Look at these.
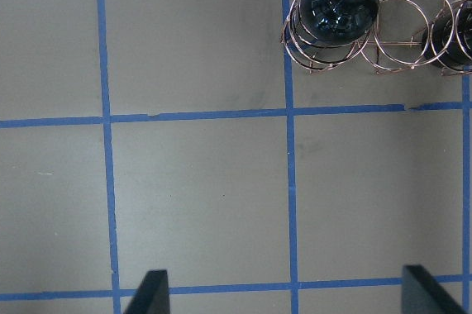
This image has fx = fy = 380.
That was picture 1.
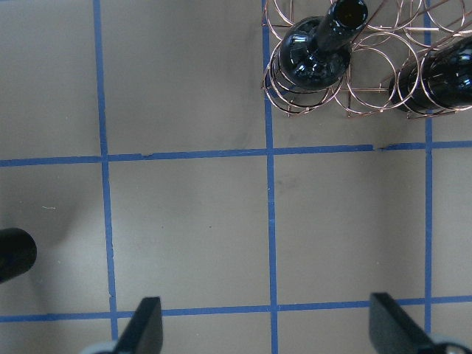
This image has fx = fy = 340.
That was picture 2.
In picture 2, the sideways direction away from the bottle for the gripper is left.
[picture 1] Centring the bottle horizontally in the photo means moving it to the left.
